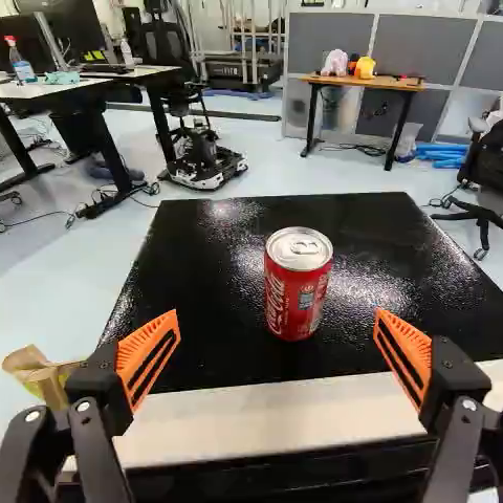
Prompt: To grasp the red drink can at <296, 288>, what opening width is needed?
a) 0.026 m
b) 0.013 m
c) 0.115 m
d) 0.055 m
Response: d)

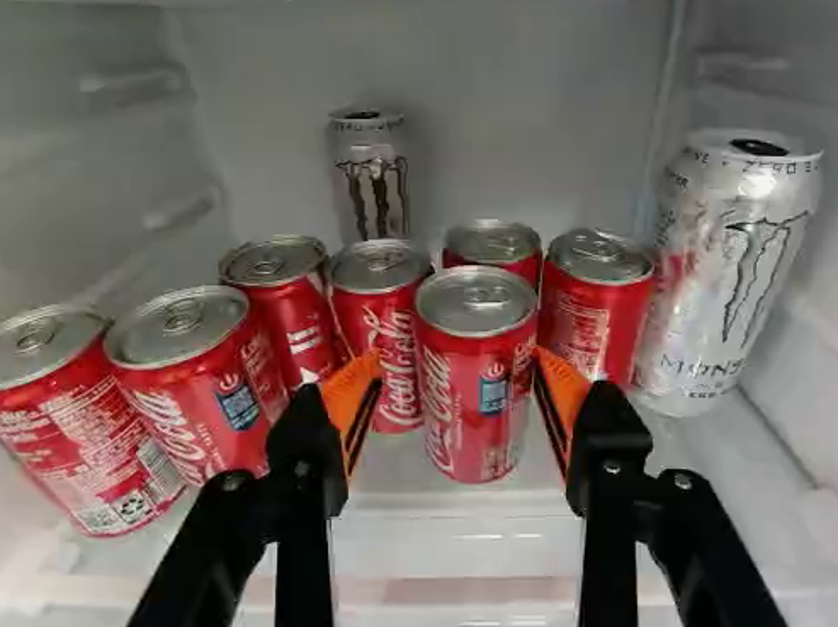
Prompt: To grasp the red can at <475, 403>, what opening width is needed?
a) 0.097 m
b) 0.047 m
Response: b)

